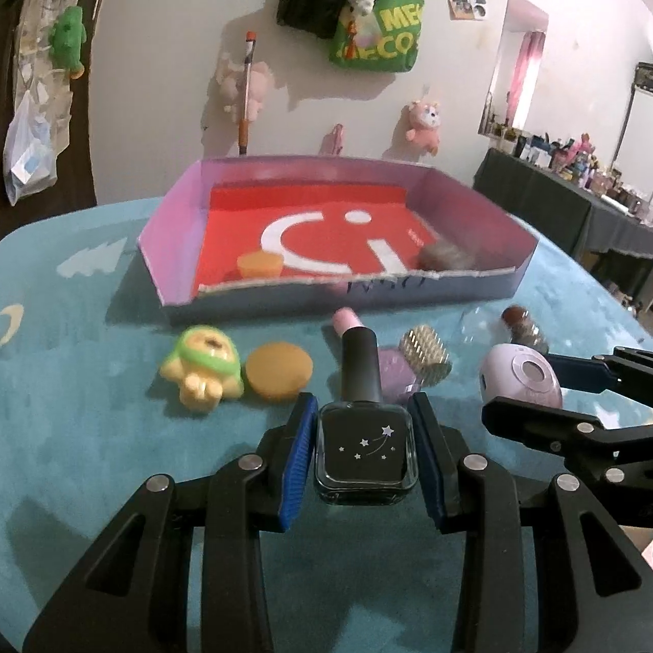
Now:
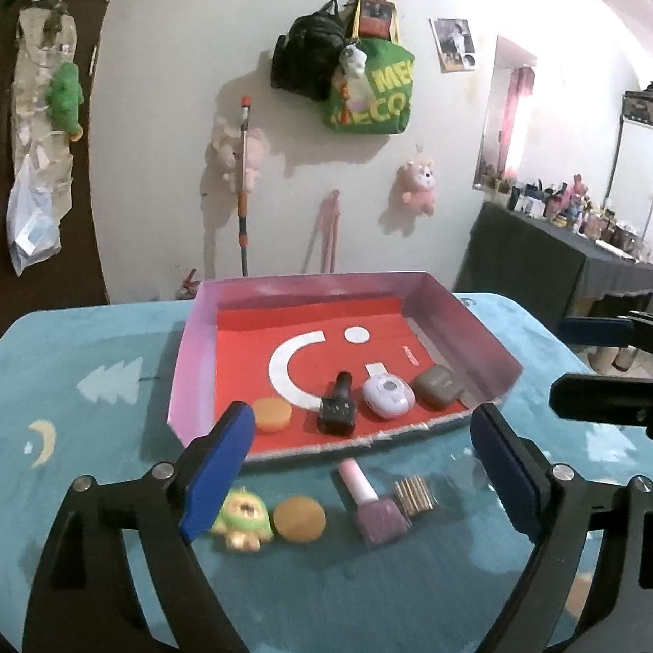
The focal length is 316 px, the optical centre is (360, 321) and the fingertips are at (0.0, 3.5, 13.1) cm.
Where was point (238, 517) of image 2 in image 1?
[200, 352]
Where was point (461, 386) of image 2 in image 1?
[472, 260]
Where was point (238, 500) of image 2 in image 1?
[203, 334]
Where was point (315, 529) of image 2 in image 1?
[298, 378]
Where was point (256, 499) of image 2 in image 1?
[227, 339]
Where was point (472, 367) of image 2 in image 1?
[483, 251]
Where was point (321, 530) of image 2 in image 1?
[305, 379]
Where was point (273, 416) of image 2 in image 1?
[262, 265]
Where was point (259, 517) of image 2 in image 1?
[227, 359]
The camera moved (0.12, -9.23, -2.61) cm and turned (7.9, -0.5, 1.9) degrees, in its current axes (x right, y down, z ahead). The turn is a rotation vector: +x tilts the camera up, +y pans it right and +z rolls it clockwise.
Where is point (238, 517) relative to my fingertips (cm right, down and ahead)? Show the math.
Match in image 1: (200, 352)
Lens distortion: too large to triangulate
Depth ~ 16.9 cm
Right of the camera ~ -8.1 cm
Down from the camera ~ 13.0 cm
Offset = (right, down, depth) - fingertips = (-8.1, 13.0, 16.9) - (0.0, 3.5, 13.1) = (-8.1, 9.5, 3.8) cm
Between the fingers? no
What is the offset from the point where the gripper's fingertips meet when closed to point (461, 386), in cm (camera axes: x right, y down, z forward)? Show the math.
Match in image 1: (472, 260)
Lens distortion: too large to triangulate
Depth ~ 32.7 cm
Right of the camera ~ 11.0 cm
Down from the camera ~ 7.1 cm
Offset = (right, down, depth) - fingertips = (11.0, 7.1, 32.7) - (0.0, 3.5, 13.1) = (11.0, 3.6, 19.6) cm
Between the fingers? no
